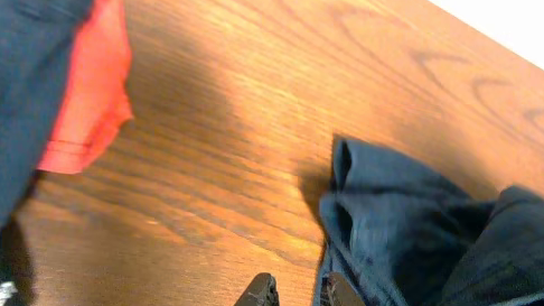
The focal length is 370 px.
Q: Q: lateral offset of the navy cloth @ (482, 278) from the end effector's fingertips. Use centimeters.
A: Just about 11.7 cm right.
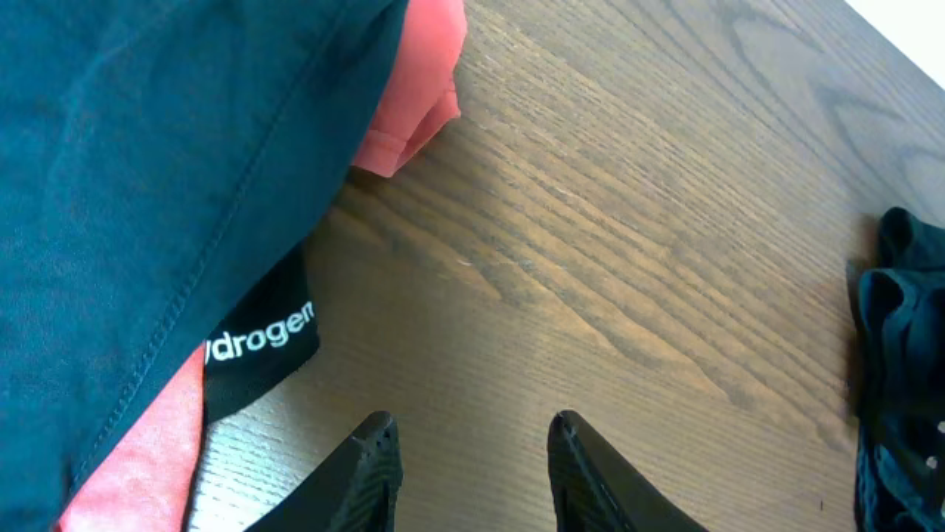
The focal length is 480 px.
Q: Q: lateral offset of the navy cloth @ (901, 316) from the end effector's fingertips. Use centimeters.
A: Just about 28.5 cm right.
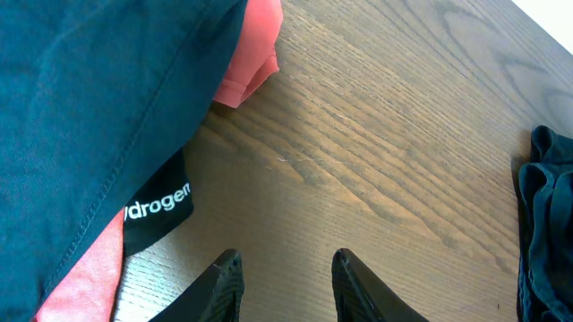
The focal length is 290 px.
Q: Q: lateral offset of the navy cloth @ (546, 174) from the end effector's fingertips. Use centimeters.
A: Just about 29.3 cm right.
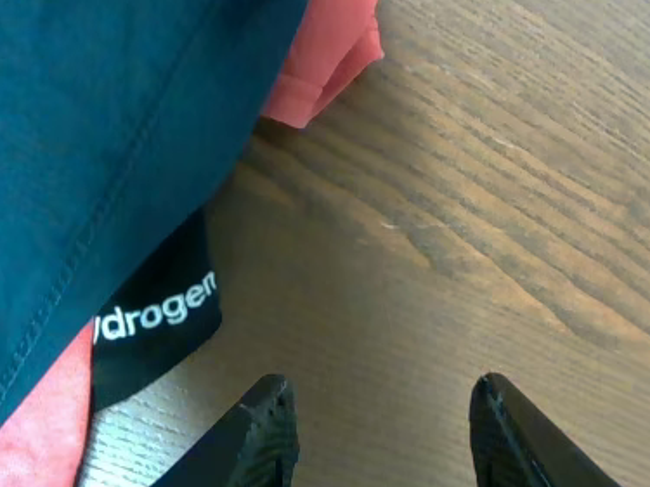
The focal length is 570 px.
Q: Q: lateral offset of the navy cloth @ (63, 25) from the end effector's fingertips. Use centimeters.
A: Just about 9.2 cm left.
